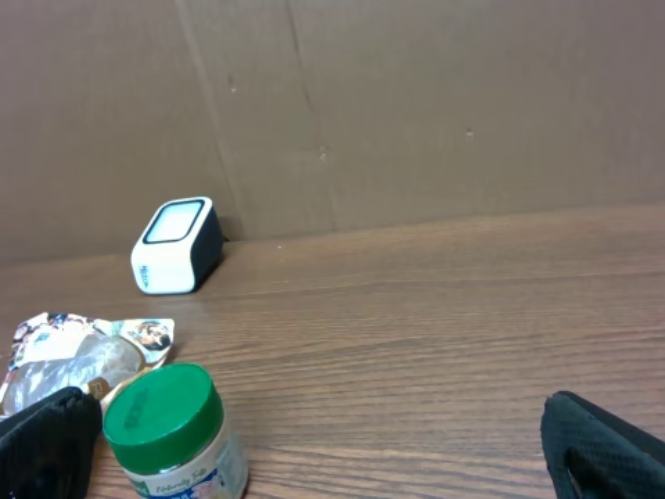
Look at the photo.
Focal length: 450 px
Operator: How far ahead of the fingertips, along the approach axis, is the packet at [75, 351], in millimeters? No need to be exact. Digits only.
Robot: 252
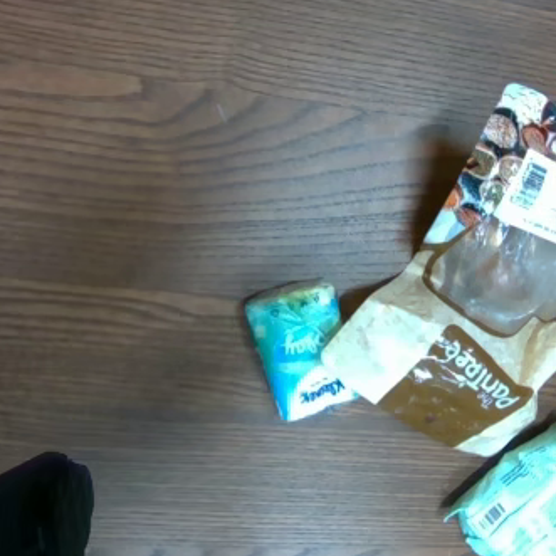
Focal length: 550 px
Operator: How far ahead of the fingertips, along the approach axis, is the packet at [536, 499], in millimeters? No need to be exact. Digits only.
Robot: 193
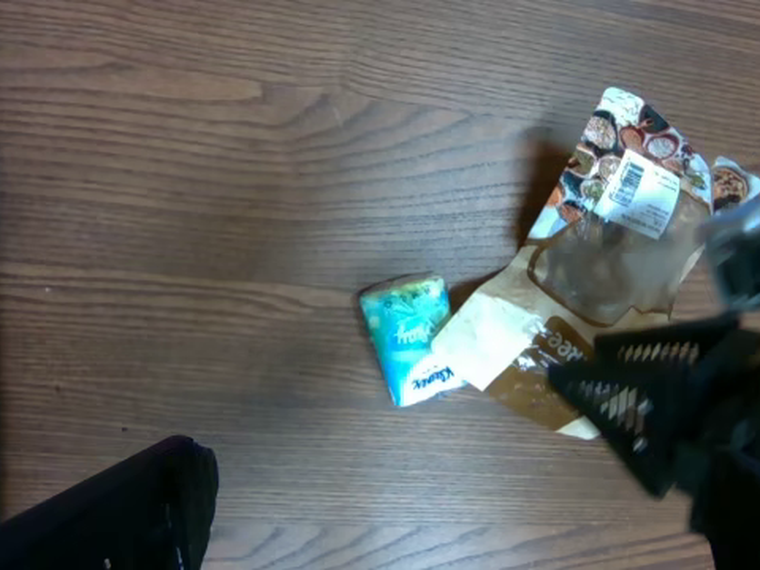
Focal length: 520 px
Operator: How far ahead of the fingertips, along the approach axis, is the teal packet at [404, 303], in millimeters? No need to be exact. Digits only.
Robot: 203
